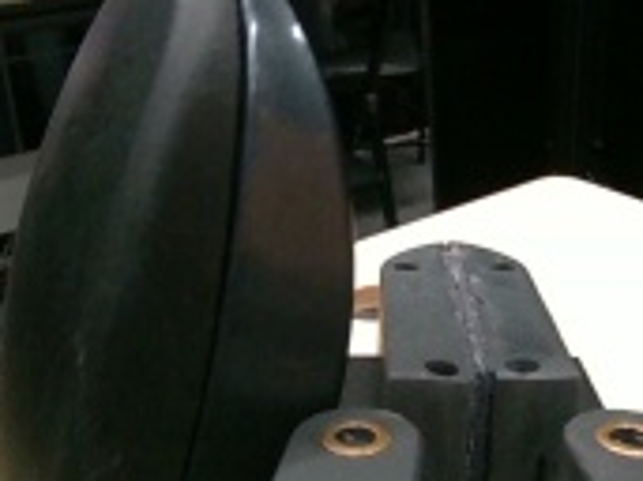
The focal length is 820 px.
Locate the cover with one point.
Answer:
(156, 242)

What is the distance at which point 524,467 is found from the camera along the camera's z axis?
7.9cm

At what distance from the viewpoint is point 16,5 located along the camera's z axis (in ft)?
3.554

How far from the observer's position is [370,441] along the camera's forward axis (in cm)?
7.1

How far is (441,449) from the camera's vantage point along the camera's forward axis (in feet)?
0.264

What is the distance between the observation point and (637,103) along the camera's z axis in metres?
1.390

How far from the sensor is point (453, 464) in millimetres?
80

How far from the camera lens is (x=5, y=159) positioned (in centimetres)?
171.6

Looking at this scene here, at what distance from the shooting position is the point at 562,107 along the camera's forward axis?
1.475 meters
